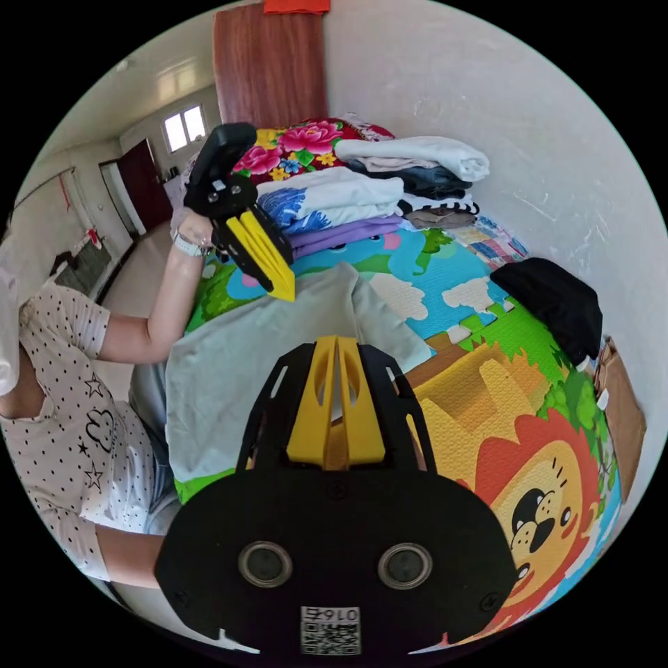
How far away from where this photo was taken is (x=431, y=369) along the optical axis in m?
0.29

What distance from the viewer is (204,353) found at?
0.31 metres

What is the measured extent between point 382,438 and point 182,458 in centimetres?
31.9

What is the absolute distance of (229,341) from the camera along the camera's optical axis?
1.062ft

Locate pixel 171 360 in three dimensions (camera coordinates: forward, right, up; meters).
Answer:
(0.311, -0.324, -0.040)

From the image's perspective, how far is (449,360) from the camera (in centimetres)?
29.2

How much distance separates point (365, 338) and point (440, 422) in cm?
16.4

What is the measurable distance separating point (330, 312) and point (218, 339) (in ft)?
0.70

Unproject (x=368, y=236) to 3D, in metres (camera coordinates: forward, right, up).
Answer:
(0.530, 0.102, 0.304)

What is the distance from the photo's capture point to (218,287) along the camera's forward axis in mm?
455

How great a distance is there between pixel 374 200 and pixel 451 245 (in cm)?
27.6

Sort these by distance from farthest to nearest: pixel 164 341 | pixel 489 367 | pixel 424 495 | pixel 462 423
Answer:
pixel 164 341
pixel 489 367
pixel 462 423
pixel 424 495

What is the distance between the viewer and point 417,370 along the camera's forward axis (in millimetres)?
288

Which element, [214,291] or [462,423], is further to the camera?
[214,291]

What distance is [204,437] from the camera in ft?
0.75

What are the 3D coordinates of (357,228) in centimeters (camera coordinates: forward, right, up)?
(50.6, 6.7, 31.6)

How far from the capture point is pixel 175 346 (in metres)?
0.33

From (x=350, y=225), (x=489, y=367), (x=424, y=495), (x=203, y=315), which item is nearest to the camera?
(x=424, y=495)

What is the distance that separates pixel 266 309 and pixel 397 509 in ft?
1.18

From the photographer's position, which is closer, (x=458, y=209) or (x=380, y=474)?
(x=380, y=474)

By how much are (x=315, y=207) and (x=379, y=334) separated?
12.91 inches

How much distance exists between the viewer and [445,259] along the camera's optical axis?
0.46m

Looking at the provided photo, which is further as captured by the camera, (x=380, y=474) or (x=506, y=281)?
(x=506, y=281)
